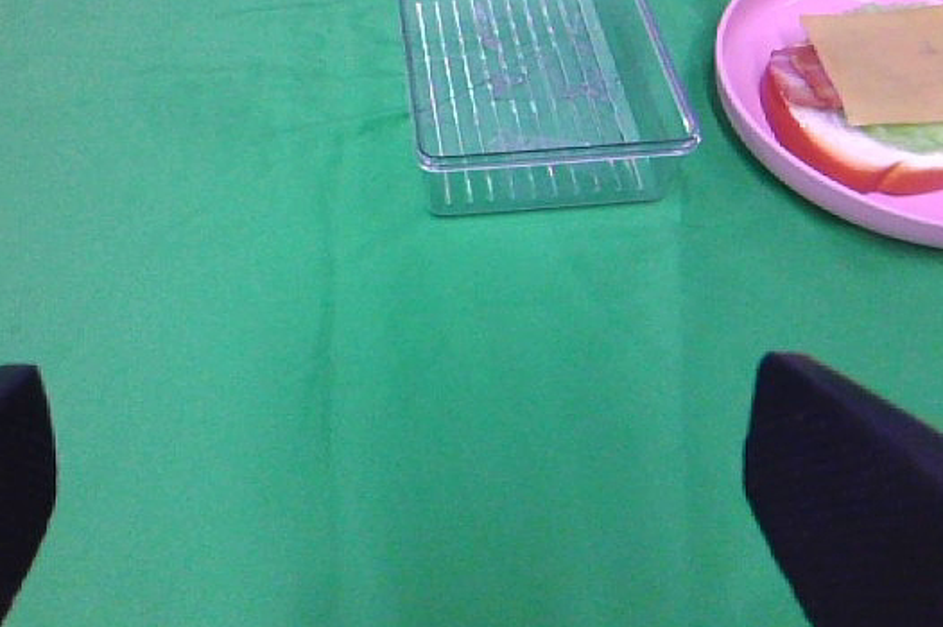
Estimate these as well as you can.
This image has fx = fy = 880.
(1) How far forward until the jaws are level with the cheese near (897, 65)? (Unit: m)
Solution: 0.356 meters
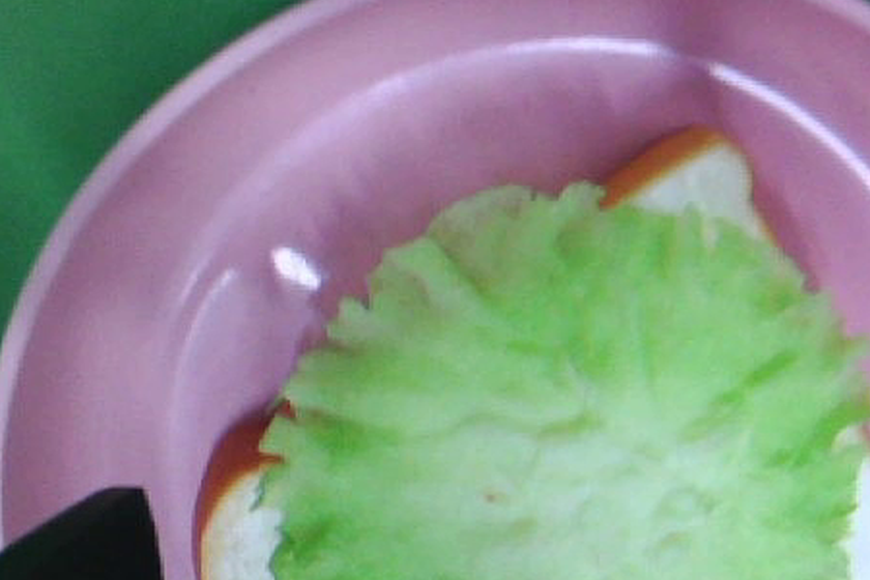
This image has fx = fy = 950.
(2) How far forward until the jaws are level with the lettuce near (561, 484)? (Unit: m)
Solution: 0.056 meters
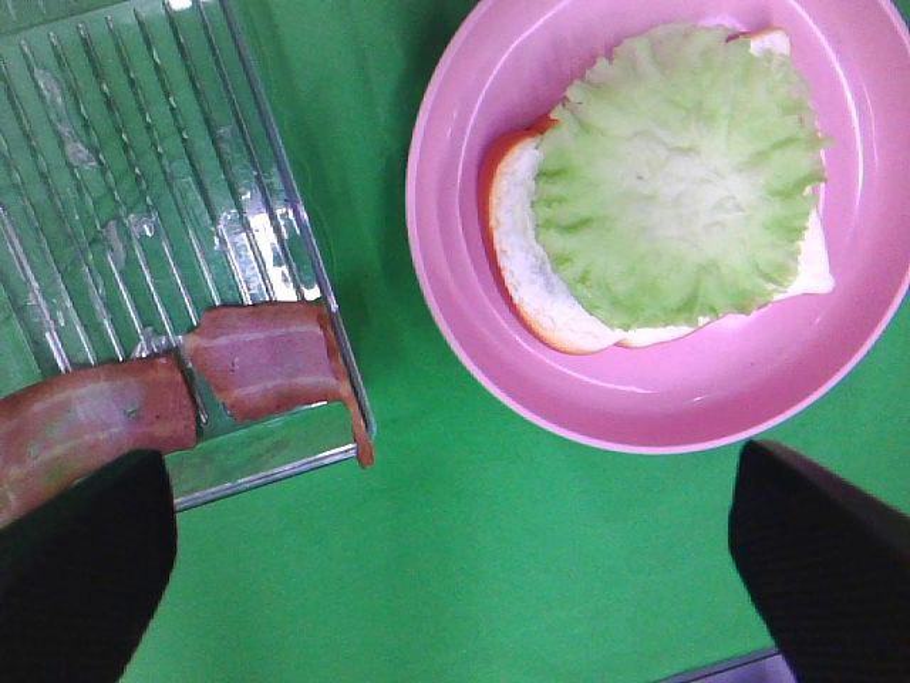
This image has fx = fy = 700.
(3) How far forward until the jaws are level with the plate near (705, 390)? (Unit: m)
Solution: 0.172 meters
